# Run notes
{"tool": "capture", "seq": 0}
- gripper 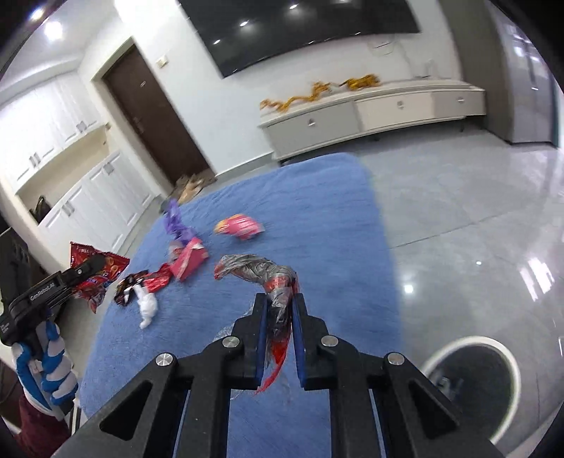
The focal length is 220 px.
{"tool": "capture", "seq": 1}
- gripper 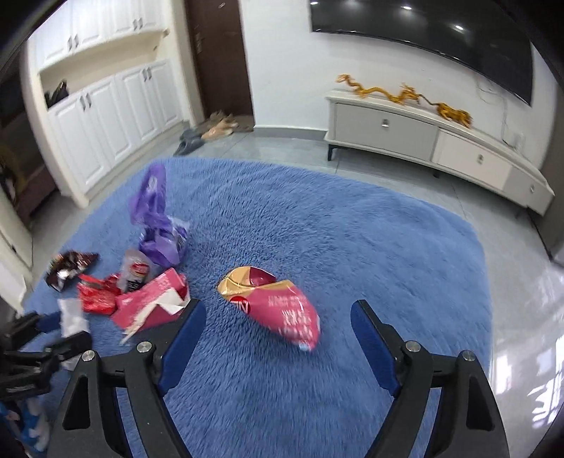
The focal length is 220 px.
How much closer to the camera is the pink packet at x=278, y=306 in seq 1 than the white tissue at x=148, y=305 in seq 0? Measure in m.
0.172
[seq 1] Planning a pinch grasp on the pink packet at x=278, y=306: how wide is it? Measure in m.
0.033
